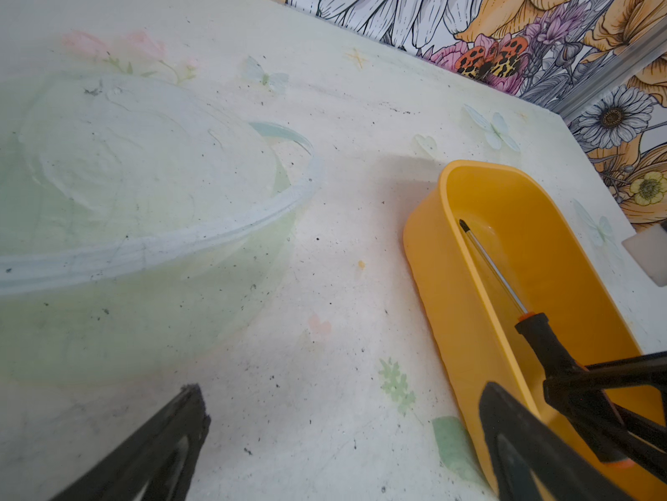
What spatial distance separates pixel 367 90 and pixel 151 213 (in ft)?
0.870

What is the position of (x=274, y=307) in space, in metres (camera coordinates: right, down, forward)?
(-0.036, 0.033, 0.179)

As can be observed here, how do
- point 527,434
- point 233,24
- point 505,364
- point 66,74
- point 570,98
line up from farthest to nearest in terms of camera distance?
point 570,98
point 233,24
point 66,74
point 505,364
point 527,434

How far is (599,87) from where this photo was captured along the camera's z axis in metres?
0.626

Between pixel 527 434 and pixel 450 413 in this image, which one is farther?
pixel 450 413

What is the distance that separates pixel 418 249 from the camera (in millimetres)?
216

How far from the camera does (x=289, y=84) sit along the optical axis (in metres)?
0.273

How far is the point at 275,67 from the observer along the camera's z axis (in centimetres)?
27.5

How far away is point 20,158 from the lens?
0.511 feet

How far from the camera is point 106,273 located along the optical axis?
0.150m

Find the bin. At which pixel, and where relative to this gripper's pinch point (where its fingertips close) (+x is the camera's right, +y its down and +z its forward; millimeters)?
(430, 259), offset (67, -42, 108)

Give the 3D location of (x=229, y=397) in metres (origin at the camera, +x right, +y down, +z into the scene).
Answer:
(-0.053, 0.071, 0.150)

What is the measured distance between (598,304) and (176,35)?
421mm

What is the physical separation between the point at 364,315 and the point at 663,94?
839 millimetres

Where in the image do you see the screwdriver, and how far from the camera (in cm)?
(542, 343), 21.4 cm

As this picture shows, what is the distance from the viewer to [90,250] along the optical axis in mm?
151

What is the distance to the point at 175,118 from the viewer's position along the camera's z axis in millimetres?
204

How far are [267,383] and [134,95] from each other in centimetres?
20.1

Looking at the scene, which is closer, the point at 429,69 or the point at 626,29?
the point at 429,69
